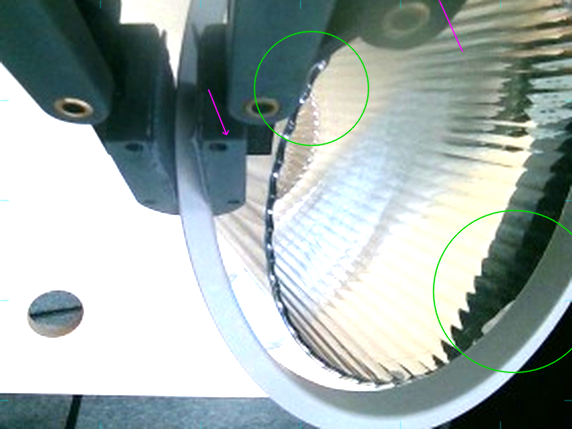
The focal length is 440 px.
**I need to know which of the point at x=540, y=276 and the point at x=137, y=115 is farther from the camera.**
the point at x=540, y=276

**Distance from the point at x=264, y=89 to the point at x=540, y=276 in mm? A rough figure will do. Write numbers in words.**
one hundred ninety-two millimetres

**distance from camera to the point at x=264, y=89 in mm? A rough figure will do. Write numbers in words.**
sixty-five millimetres

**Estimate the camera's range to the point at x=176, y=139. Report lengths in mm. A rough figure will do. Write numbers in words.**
ninety-two millimetres

